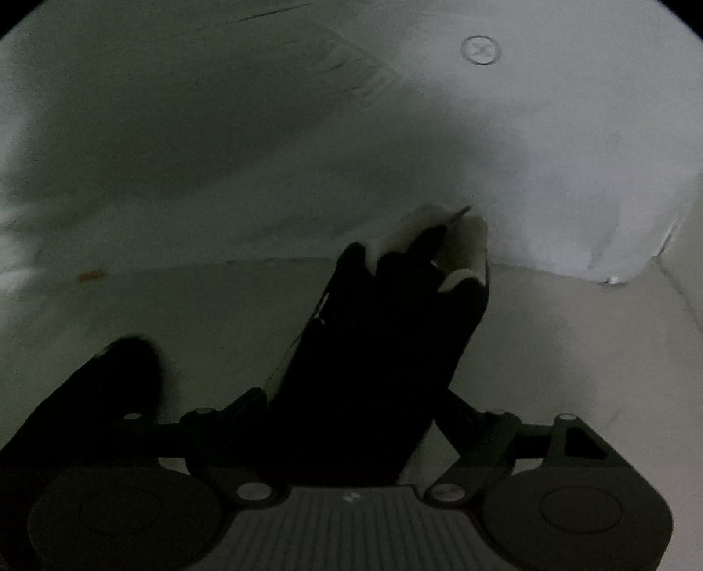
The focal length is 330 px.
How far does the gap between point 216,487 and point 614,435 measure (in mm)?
249

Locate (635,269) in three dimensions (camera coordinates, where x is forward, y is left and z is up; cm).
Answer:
(27.7, -32.4, 5.6)

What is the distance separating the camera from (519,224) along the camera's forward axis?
0.28 meters

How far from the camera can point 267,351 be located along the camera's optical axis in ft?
0.74

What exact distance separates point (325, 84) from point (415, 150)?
3.70 inches

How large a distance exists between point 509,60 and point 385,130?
124mm

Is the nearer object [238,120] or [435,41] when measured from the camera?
[435,41]

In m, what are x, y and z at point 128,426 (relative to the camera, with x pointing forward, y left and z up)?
(0.073, 0.064, -0.031)

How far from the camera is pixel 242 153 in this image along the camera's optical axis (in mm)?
246

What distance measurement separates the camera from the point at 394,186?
275mm

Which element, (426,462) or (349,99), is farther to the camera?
(349,99)

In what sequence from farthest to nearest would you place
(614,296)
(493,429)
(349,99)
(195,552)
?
(614,296), (349,99), (493,429), (195,552)

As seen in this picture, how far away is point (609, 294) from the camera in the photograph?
25.7cm

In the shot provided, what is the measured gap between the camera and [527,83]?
190mm

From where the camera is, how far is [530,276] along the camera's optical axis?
0.902 feet

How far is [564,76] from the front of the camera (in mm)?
174

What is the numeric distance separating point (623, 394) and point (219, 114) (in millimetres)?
394

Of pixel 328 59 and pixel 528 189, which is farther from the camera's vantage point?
pixel 528 189

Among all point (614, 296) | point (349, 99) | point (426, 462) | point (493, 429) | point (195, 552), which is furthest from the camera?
point (614, 296)

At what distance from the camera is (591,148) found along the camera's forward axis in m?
0.21

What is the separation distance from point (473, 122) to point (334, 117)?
11.5 cm

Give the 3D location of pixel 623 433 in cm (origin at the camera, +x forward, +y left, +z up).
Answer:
(17.1, -19.7, -8.5)

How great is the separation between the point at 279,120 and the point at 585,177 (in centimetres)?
27.7
